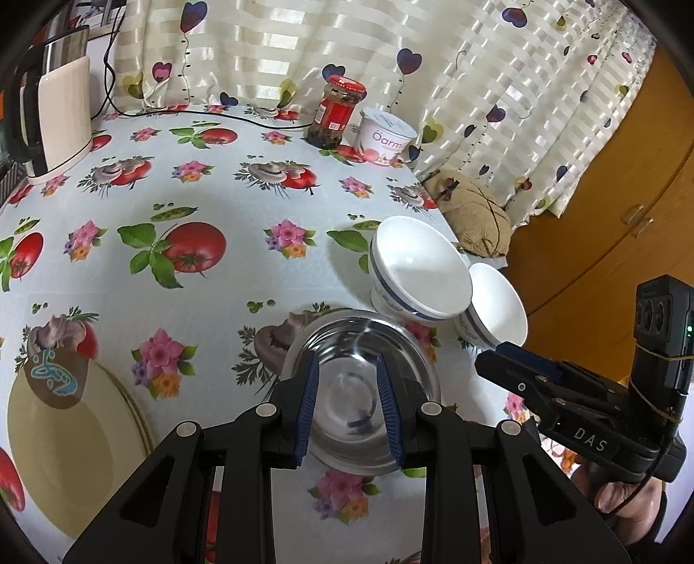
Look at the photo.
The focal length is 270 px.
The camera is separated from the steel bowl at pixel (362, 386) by 22.2 centimetres.
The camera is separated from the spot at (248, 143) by 36.5 centimetres.
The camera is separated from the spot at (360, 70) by 40.4 centimetres.
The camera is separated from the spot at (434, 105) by 44.0 centimetres.
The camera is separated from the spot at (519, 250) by 86.9 centimetres.
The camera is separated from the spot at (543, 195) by 65.9 centimetres.
